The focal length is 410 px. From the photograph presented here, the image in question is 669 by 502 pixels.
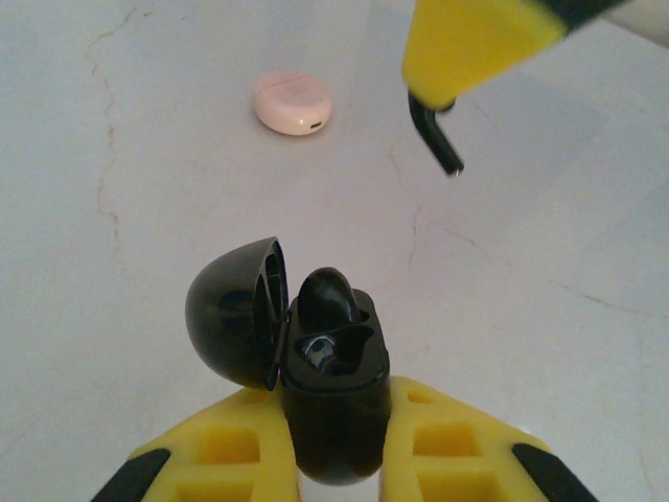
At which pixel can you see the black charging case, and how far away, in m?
[332,361], 0.078 m

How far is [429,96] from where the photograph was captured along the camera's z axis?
0.112 m

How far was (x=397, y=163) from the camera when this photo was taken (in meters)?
0.262

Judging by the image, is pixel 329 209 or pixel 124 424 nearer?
pixel 124 424

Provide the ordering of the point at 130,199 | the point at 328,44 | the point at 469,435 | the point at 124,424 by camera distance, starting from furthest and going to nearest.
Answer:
the point at 328,44 > the point at 130,199 > the point at 124,424 > the point at 469,435

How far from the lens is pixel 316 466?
73 mm

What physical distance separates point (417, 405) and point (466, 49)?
78 mm

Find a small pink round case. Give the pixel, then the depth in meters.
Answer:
(294, 101), 0.247 meters

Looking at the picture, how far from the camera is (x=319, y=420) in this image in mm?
68

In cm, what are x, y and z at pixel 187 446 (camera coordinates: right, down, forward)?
(-2.3, 3.1, 6.3)

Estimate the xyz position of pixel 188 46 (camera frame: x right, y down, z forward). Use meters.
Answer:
(-0.105, -0.144, 0.290)

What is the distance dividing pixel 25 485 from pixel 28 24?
0.281 meters

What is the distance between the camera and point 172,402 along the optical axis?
157 millimetres

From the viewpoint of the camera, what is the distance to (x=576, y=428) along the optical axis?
0.184 metres

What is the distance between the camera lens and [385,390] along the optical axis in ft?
0.233

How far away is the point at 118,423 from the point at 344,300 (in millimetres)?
115

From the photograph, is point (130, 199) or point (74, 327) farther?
point (130, 199)

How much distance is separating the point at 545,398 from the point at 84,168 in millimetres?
254

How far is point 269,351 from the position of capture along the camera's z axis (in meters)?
0.074
